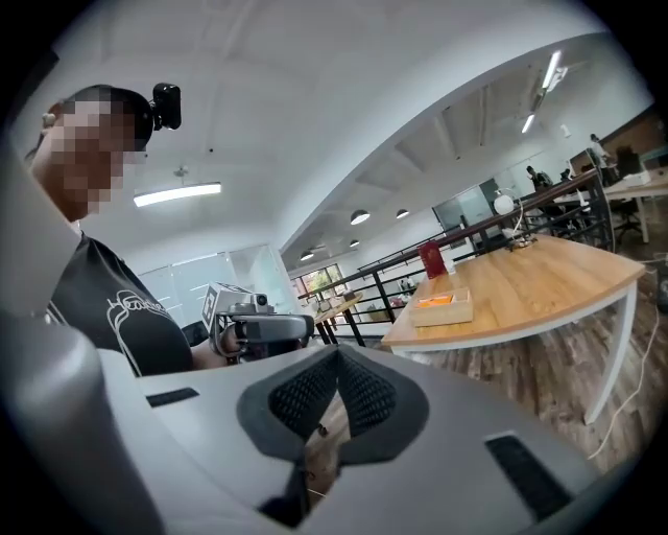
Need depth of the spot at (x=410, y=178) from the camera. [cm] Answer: About 549.6cm from the camera.
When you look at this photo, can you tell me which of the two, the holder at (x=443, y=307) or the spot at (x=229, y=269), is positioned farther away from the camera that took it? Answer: The spot at (x=229, y=269) is farther.
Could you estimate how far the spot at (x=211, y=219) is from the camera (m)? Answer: 2.749m or so.
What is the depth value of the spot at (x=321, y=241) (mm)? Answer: The camera is 6570mm from the spot at (x=321, y=241).
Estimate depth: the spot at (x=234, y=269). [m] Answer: 2.889m.
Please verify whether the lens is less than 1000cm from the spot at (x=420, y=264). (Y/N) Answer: Y
